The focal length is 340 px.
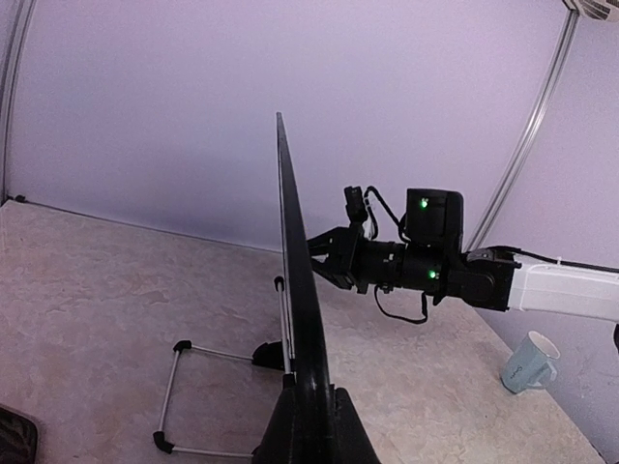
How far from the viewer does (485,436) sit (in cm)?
41.7

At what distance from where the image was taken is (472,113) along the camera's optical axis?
0.739 meters

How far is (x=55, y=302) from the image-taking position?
1.157 ft

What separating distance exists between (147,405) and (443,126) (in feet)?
2.548

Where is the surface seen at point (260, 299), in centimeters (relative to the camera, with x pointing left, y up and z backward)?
(8.2, -11.0, -55.3)

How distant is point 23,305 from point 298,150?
542 millimetres

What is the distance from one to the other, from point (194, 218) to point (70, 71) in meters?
0.380

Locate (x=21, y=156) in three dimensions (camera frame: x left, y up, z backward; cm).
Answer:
(54.8, 14.5, -47.4)

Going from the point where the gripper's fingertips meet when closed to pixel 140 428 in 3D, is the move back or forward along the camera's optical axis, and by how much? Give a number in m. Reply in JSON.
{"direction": "forward", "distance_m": 0.177}

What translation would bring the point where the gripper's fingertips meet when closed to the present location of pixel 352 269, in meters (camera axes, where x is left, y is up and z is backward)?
(-0.050, 0.006, -0.318)

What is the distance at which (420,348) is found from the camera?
1.935ft

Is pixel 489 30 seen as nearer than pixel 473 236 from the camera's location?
Yes

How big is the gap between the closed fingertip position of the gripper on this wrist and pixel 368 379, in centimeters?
41.9

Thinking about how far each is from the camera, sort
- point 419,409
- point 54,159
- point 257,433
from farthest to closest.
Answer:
point 54,159 > point 419,409 > point 257,433

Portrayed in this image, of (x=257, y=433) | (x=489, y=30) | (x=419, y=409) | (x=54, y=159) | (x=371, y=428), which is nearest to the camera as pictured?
(x=257, y=433)

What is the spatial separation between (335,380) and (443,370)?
0.758 feet

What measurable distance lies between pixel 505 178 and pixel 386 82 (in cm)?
49.1

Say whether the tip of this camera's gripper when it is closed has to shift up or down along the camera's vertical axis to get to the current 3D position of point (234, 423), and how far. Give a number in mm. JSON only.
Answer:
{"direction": "down", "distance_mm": 157}

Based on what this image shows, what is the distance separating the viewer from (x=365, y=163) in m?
0.717

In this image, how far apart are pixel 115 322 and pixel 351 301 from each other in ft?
1.417

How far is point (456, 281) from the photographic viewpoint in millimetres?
362

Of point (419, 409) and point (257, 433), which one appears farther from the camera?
point (419, 409)

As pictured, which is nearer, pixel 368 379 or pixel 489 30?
pixel 368 379

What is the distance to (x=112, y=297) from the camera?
41.3cm

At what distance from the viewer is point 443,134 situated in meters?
0.744

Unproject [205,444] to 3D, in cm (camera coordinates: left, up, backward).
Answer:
(10.6, -21.4, -28.9)

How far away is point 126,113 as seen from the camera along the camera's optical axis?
1.697 feet
